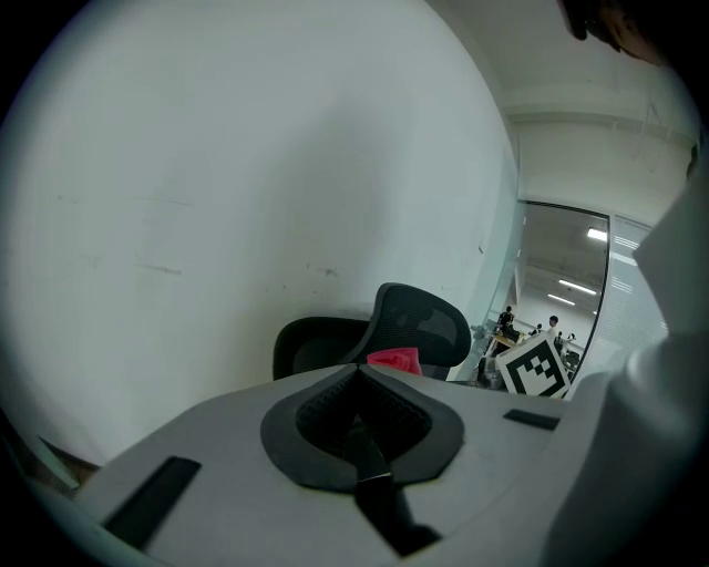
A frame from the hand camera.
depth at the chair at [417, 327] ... 33.3 centimetres
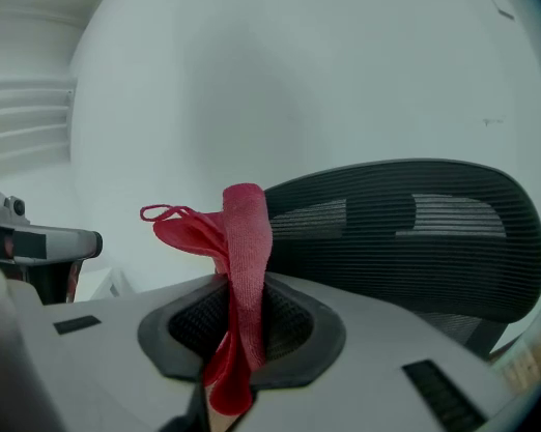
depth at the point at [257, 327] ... 9.4 centimetres
